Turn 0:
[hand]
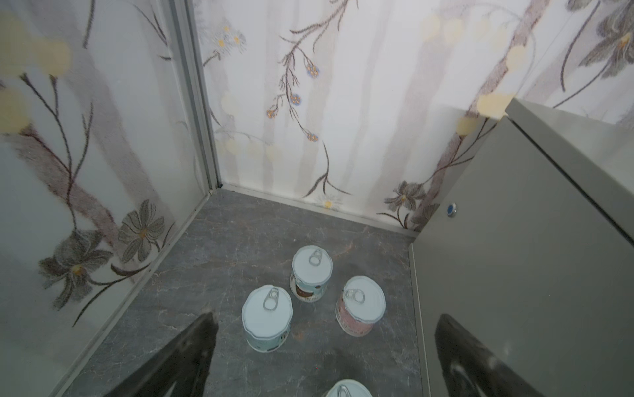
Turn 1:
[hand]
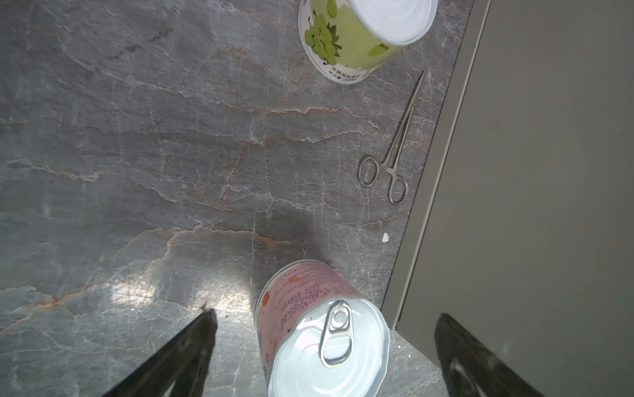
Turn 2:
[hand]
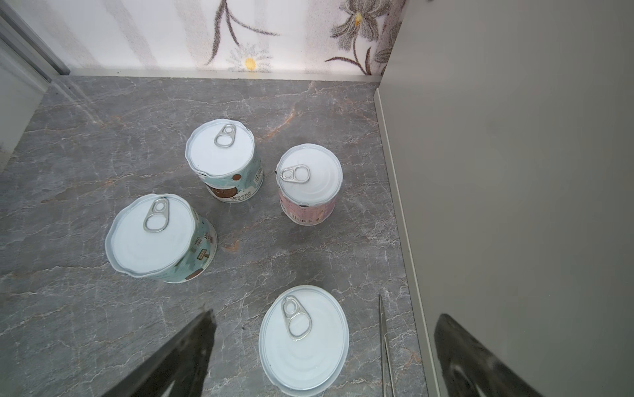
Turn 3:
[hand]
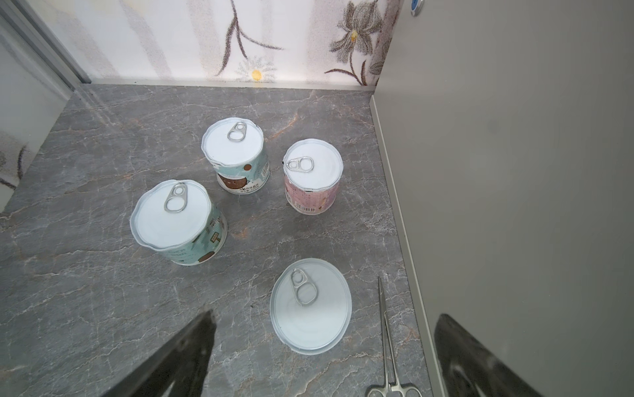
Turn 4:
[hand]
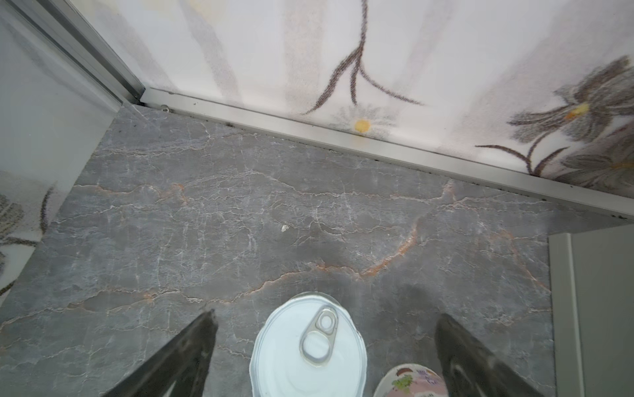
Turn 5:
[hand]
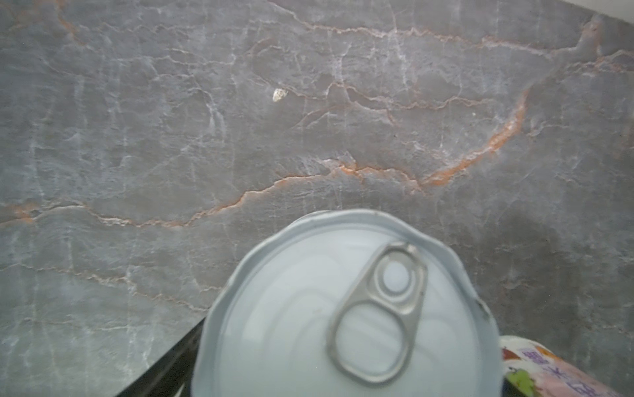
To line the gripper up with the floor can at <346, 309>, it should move 1cm to the right and 4cm up.
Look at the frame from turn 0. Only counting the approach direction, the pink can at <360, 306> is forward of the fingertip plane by 19cm.
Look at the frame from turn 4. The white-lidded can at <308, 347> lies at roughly 14cm from the camera.
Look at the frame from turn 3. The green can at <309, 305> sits 12cm from the gripper's fingertips.
